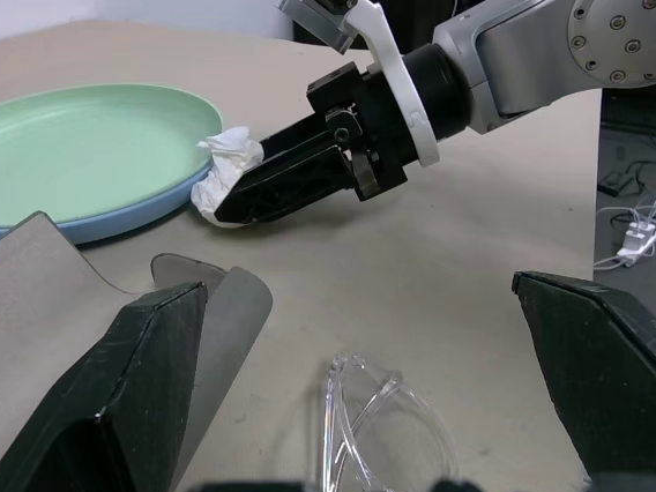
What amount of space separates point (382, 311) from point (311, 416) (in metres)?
0.066

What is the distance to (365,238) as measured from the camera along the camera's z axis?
0.265 m

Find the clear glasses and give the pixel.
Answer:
(386,426)

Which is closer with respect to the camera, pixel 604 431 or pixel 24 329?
pixel 604 431

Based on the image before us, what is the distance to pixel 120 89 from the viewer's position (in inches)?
14.99

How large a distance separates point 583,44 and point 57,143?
0.349m

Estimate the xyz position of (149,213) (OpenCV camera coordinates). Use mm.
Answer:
(-101, -19, 253)

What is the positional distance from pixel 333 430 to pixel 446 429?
4.3cm

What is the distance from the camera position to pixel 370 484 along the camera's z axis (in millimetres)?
154

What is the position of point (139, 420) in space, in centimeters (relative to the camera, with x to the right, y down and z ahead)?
(-2.7, 2.5, 6.4)

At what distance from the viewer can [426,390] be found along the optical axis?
0.185m

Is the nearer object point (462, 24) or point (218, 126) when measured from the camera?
point (462, 24)

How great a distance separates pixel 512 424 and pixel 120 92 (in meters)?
0.380

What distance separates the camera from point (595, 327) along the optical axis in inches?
2.96

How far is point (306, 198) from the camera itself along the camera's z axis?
242mm

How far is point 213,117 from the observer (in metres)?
0.347

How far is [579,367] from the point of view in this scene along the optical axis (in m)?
0.080

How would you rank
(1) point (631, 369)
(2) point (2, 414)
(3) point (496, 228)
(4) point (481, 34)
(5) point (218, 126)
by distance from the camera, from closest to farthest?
(1) point (631, 369) → (2) point (2, 414) → (4) point (481, 34) → (3) point (496, 228) → (5) point (218, 126)
